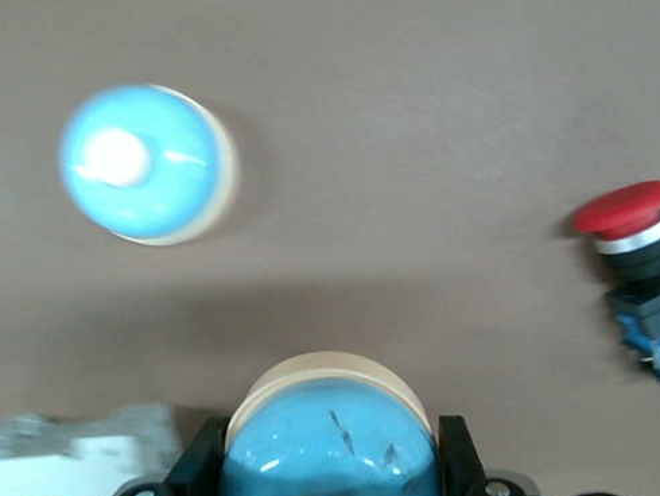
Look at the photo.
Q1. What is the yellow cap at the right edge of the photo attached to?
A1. The cap is red, not yellow; it's on a dark button body.

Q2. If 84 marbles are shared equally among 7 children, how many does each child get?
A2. Each child gets 12 marbles.

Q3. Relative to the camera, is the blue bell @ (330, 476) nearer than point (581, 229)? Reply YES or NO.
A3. YES

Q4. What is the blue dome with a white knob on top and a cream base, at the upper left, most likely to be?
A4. It looks like a call bell that you tap on top.

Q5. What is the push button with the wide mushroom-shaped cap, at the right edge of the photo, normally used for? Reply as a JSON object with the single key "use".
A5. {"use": "stopping a machine quickly in an emergency"}

